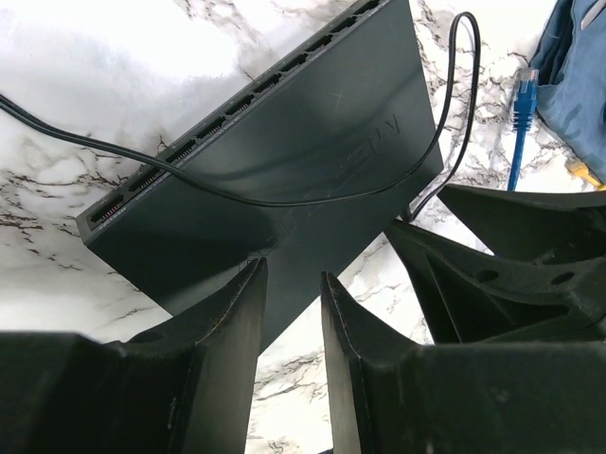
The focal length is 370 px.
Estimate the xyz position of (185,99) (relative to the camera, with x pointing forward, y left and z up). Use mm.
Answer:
(142, 46, 51)

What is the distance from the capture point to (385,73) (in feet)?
0.530

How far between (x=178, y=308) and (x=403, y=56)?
144 mm

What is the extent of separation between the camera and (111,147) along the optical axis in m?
0.123

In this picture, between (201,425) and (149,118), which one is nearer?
(201,425)

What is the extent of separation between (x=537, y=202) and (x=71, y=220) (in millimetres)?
211

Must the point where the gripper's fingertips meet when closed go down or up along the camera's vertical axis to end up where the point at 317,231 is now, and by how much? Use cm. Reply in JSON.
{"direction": "up", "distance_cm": 1.9}

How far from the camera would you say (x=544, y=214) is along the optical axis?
0.609ft

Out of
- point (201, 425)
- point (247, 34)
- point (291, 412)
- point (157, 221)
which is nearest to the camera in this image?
point (201, 425)

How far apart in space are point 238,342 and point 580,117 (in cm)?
37.7

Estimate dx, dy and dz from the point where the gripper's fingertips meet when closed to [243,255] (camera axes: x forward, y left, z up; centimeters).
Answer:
(0.0, 1.8, 0.9)

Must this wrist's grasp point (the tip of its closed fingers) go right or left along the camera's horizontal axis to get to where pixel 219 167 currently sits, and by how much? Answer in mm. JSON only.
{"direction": "left", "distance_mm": 23}

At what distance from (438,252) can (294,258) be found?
71 mm

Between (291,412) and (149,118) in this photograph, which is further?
(291,412)

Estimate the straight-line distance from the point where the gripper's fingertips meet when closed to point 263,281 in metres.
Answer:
0.013

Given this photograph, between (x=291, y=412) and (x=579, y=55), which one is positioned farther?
(x=579, y=55)

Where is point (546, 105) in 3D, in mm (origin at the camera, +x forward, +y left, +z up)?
(282, -185, 97)

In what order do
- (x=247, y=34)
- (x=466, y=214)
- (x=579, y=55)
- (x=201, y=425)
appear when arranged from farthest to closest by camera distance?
(x=579, y=55) > (x=466, y=214) > (x=247, y=34) > (x=201, y=425)

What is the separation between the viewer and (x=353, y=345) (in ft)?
0.245

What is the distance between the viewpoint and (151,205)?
0.117m

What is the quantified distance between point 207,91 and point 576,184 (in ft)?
1.485

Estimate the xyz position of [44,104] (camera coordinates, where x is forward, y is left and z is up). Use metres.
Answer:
(0.117, 0.083, 0.041)

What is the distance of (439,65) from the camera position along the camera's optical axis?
8.58 inches

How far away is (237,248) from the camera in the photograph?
0.146 meters

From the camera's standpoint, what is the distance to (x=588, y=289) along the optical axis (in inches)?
4.48

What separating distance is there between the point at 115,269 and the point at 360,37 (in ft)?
0.413

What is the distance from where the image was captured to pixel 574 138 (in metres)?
0.336
